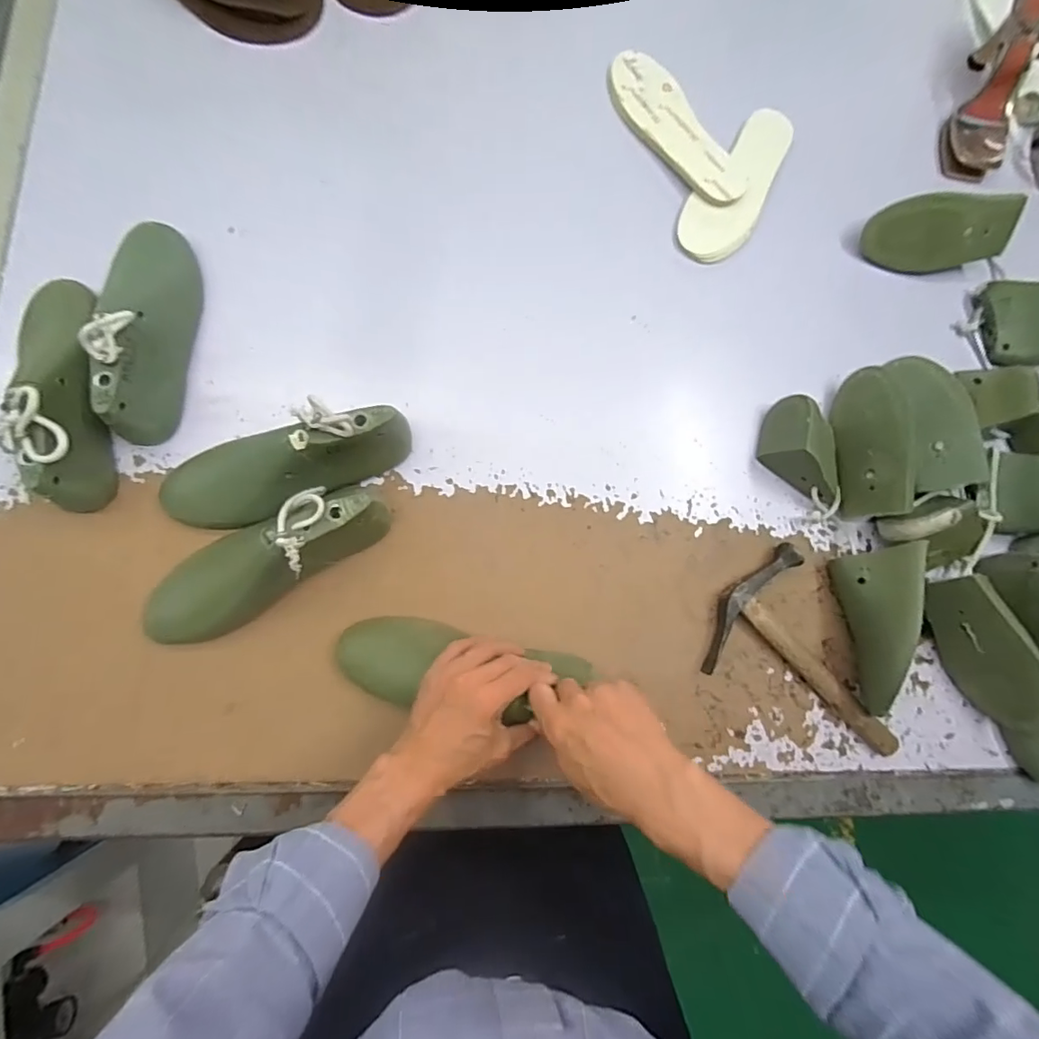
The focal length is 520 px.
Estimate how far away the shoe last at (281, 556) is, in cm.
46.8
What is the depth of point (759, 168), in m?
0.61
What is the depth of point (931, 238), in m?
0.58
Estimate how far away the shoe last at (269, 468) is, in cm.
47.9
